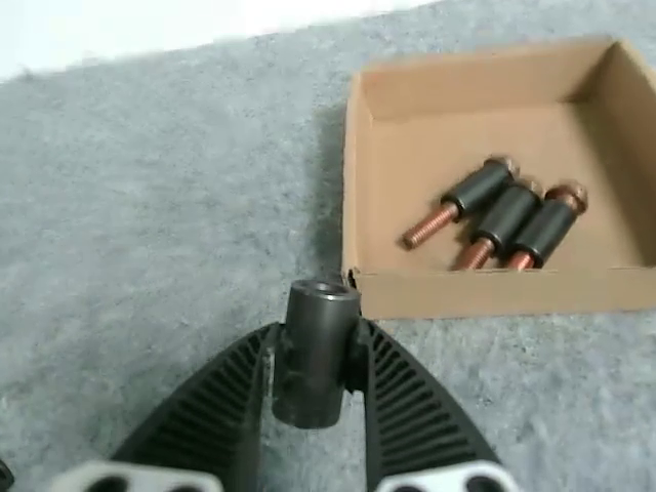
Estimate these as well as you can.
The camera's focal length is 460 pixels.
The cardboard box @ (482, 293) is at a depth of 19.0 cm.
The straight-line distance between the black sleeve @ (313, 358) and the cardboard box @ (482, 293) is 9.8 cm.
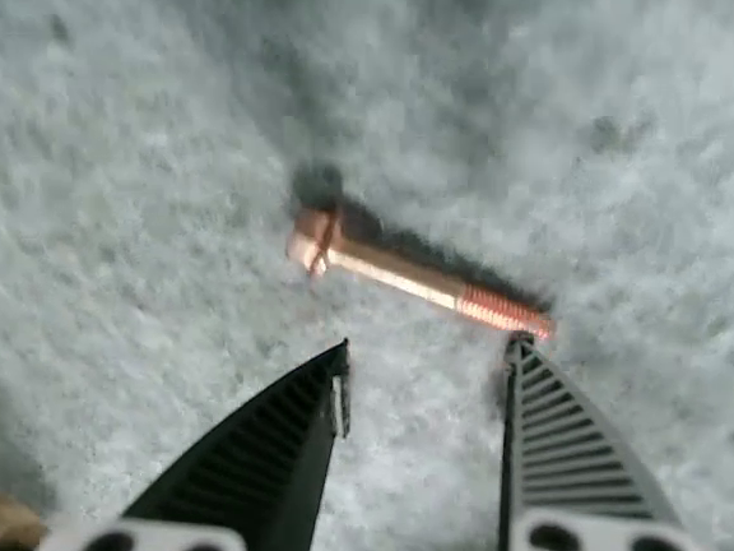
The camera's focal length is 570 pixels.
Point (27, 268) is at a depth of 17.9 cm.
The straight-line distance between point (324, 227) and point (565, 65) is 7.3 cm.
